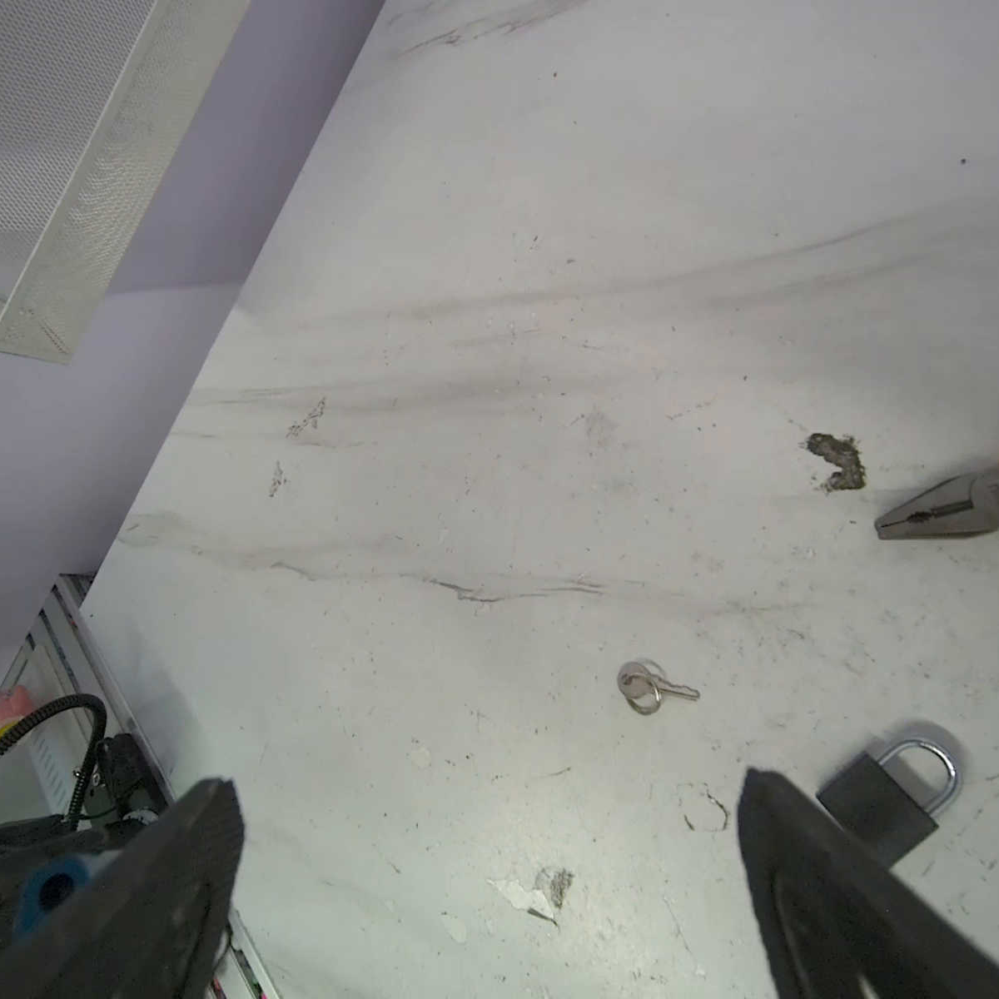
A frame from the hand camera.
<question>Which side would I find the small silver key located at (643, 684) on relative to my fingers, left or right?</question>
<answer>Right.</answer>
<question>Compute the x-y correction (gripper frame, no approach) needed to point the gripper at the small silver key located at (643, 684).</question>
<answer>You'd move 87 millimeters to the right and 130 millimeters down.</answer>
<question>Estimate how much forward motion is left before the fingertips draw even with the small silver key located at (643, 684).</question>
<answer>Still 153 millimeters.</answer>
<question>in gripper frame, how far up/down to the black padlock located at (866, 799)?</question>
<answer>The up/down offset of the black padlock located at (866, 799) from the tool axis, in the end effector's frame, is 124 millimeters down.</answer>
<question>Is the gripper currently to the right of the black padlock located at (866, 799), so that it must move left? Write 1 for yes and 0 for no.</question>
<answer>0</answer>
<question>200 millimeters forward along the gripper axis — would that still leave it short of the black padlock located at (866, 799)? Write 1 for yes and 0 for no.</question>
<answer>0</answer>
